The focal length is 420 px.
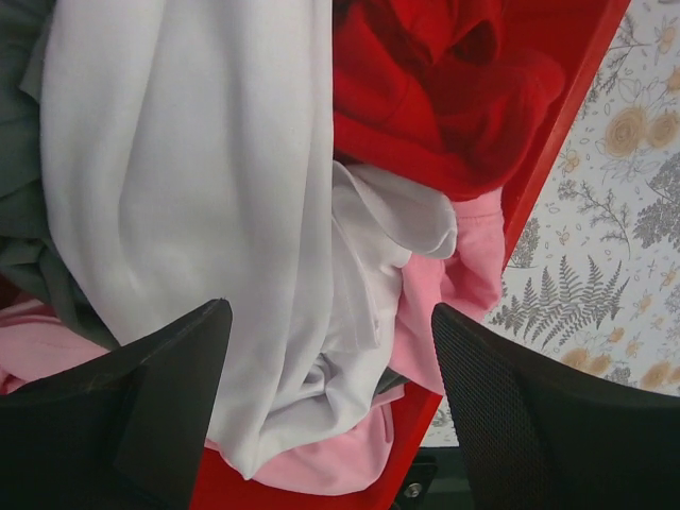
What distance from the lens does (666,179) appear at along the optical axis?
365mm

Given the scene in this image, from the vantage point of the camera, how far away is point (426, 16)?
15.3cm

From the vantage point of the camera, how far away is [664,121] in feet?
1.110

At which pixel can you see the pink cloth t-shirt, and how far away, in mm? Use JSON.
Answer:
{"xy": [462, 282], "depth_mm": 225}

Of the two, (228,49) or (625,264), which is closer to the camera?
(228,49)

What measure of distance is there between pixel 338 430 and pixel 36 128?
195 mm

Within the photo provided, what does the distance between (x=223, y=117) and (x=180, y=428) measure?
10.3 centimetres

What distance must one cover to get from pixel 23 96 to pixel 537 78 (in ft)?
0.584

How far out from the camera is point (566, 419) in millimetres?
63

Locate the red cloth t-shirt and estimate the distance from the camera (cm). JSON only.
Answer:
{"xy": [436, 96], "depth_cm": 16.3}

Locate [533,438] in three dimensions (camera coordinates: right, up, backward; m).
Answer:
(0.036, -0.032, -0.074)

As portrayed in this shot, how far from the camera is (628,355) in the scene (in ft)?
1.502

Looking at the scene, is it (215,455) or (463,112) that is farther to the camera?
(215,455)

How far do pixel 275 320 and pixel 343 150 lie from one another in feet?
0.258

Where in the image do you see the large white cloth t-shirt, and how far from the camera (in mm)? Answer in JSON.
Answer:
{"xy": [181, 213], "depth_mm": 166}

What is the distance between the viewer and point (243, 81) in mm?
140

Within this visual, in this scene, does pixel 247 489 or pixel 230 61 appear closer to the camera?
pixel 230 61

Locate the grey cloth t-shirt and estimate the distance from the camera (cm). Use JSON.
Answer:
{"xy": [19, 223], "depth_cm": 15.9}

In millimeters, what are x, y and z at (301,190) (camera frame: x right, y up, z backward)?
(-11, 26, -158)

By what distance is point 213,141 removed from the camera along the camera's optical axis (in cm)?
15.3

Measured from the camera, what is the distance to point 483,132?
0.144m
